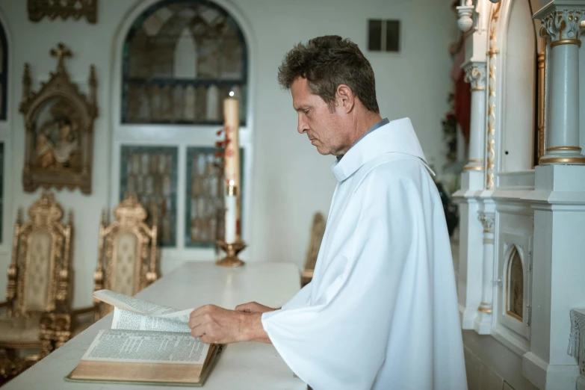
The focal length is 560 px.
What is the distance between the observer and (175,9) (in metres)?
5.24

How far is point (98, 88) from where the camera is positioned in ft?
16.8

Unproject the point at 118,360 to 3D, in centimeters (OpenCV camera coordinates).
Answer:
(-41, 39, 130)

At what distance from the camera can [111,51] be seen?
5113mm

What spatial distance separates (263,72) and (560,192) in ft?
11.5

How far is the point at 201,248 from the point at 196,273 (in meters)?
2.35

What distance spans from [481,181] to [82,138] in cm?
364

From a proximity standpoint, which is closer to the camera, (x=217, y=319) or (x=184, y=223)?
(x=217, y=319)

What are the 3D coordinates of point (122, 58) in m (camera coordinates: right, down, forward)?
(-1.59, -1.28, 5.21)

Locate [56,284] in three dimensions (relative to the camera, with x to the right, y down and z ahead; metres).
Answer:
(-2.06, 0.78, 4.85)

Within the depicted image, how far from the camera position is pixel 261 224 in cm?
515

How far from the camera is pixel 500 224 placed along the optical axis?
2740 mm

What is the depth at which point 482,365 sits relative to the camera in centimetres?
290

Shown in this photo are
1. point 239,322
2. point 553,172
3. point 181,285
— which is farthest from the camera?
point 181,285

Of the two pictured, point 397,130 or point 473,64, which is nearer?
point 397,130

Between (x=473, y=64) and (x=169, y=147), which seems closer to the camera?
(x=473, y=64)

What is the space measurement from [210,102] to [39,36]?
5.47ft

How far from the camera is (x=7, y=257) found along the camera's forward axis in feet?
16.9

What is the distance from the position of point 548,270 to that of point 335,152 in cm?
100

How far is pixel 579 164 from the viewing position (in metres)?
2.02

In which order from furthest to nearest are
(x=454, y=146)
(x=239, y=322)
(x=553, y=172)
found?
(x=454, y=146), (x=553, y=172), (x=239, y=322)

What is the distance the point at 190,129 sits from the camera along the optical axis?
17.0 ft

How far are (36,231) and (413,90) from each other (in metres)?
3.58
